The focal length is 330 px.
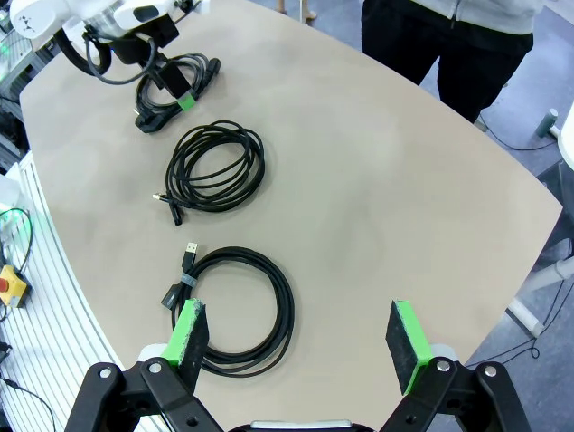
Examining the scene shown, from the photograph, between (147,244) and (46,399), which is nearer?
(147,244)

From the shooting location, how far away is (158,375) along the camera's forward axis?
0.288ft

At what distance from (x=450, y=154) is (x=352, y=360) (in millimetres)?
302

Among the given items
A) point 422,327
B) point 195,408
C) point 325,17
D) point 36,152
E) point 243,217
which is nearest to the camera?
point 195,408

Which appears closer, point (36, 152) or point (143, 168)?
point (143, 168)

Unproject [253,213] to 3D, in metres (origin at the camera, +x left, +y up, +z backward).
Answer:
(0.044, 0.004, -0.428)

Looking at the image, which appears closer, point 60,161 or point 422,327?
point 422,327

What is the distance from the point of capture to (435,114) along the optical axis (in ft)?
1.449

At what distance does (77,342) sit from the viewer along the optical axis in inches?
21.68

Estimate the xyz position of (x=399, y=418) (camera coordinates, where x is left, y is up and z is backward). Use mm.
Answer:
(-29, -53, -71)

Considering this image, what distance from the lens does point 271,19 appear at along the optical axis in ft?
1.921

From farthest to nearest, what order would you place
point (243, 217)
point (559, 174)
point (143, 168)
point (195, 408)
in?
point (559, 174), point (143, 168), point (243, 217), point (195, 408)

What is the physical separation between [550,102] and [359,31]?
126.7 centimetres

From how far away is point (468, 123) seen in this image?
42.6 cm

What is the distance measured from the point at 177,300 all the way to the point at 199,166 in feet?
0.649

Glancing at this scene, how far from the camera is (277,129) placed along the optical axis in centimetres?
47.3

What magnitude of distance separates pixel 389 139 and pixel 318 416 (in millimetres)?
368

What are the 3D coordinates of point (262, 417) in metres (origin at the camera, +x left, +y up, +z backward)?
(0.029, -0.232, -0.329)

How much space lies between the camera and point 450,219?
38.1 centimetres

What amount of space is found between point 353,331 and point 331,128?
11.00 inches

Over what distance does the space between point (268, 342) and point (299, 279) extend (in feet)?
0.276

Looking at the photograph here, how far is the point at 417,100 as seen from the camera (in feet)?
1.494

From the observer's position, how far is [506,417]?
0.062 m
